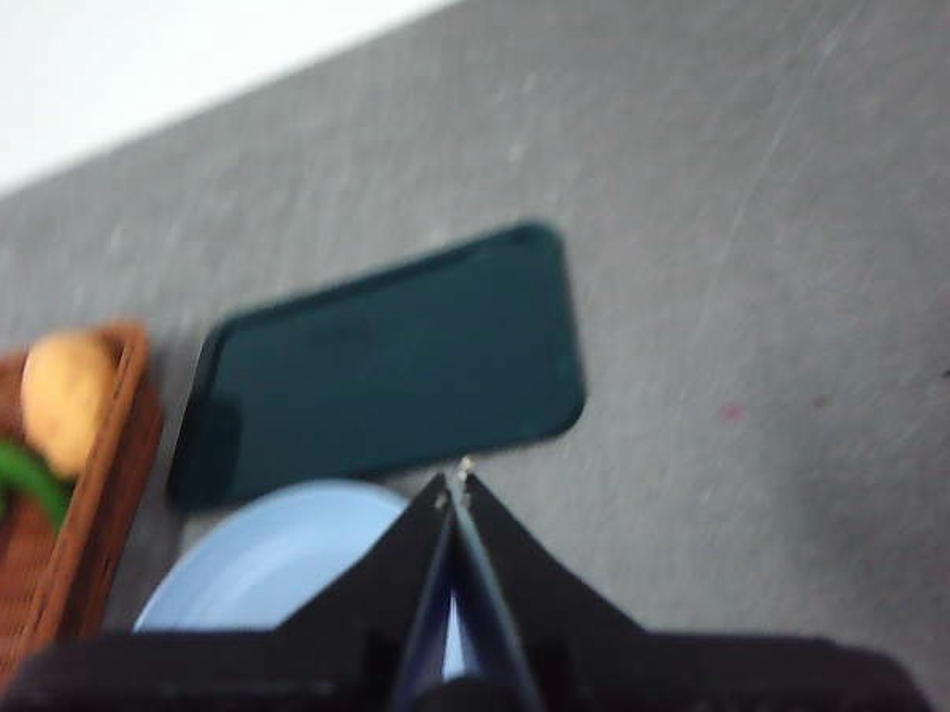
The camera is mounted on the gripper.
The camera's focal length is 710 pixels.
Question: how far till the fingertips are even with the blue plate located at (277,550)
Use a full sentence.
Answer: The blue plate located at (277,550) lies ahead of the gripper tips, along the gripper axis, by 21.3 centimetres.

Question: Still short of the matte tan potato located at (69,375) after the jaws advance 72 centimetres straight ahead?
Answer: No

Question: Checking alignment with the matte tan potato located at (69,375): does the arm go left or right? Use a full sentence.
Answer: The matte tan potato located at (69,375) is positioned to the gripper's left.

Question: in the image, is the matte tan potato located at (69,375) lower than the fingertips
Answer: No.

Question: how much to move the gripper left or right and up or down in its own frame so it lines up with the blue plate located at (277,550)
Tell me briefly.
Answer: Move the gripper 9.4 centimetres left and 16.3 centimetres down.

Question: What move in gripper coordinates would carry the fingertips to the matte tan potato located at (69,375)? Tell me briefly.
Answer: Go 23.3 centimetres left, 9.8 centimetres down and 29.8 centimetres forward.

